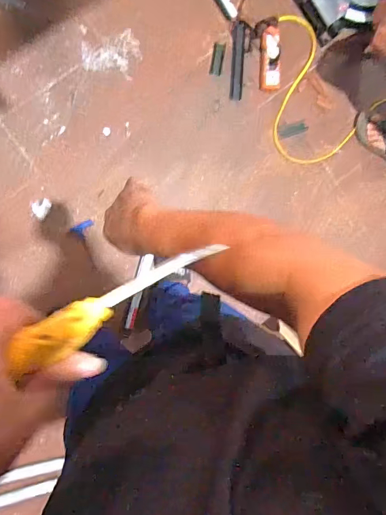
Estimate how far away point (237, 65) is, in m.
1.285
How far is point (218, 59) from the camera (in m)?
1.281
